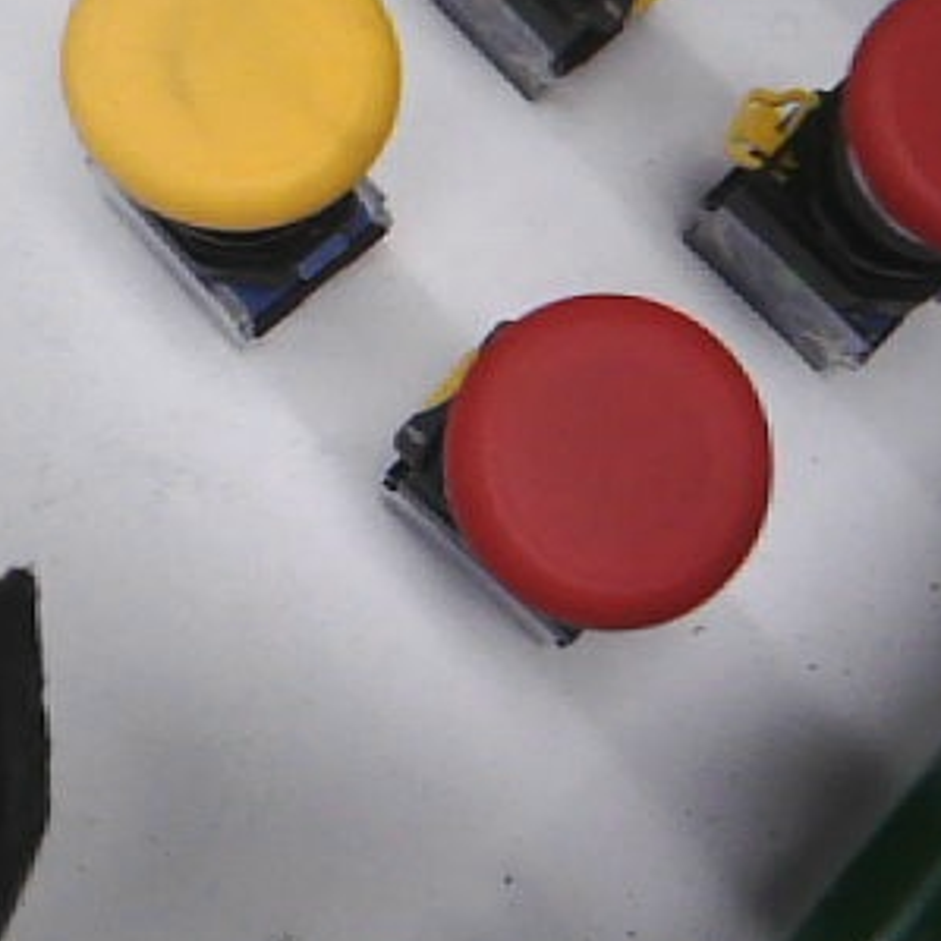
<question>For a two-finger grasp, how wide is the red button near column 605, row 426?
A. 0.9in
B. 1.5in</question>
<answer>B</answer>
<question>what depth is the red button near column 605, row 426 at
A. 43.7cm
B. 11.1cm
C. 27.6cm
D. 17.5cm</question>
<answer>D</answer>
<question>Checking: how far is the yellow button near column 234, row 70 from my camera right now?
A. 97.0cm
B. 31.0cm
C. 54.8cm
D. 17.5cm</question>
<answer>D</answer>
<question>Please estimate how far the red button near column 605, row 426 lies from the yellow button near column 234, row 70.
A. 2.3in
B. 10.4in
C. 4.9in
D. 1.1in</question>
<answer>A</answer>
